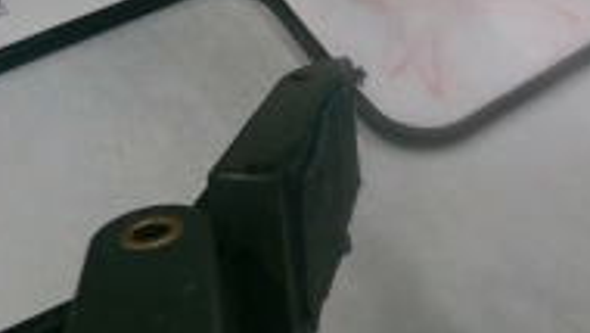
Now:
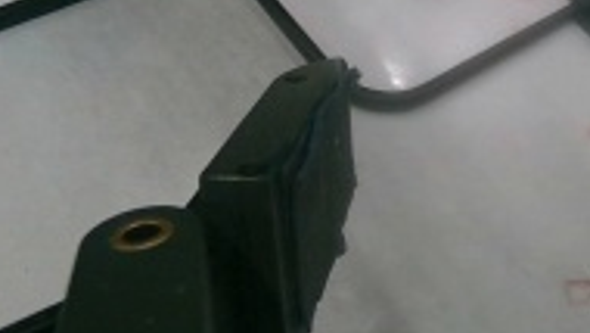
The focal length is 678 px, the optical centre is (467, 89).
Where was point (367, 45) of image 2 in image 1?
[401, 73]
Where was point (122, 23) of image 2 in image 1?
[147, 55]
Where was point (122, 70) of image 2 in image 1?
[147, 106]
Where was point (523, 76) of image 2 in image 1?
[568, 107]
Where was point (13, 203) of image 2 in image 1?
[34, 254]
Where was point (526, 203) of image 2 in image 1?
[574, 249]
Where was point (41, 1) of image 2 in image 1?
[64, 33]
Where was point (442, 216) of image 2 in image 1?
[485, 264]
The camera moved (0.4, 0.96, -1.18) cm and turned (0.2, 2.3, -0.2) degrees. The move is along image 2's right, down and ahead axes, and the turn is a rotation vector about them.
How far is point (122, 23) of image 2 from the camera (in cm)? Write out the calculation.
Same point in image 1: (147, 55)
Lens distortion: small
With the camera's turn undone = (147, 55) rotated by (-0.2, -2.3, 0.2) degrees = (113, 56)
Disparity in y = 56 - 23 = 33 px
Pixels from centre = 56 - 89 = -33 px
Depth = (focal length * move down - pixels from centre * move ahead) / disparity = (678 * 0.96 - (-33) * (-1.18)) / 33 = (650.88 - 38.94) / 33 = 611.94 / 33 = 18.5 cm
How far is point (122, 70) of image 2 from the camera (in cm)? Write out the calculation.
Same point in image 1: (147, 106)
Lens distortion: small
With the camera's turn undone = (147, 106) rotated by (-0.2, -2.3, 0.2) degrees = (113, 108)
Disparity in y = 108 - 70 = 38 px
Pixels from centre = 108 - 89 = 19 px
Depth = (focal length * move down - pixels from centre * move ahead) / disparity = (678 * 0.96 - 19 * (-1.18)) / 38 = (650.88 - (-22.42)) / 38 = 673.3 / 38 = 17.7 cm
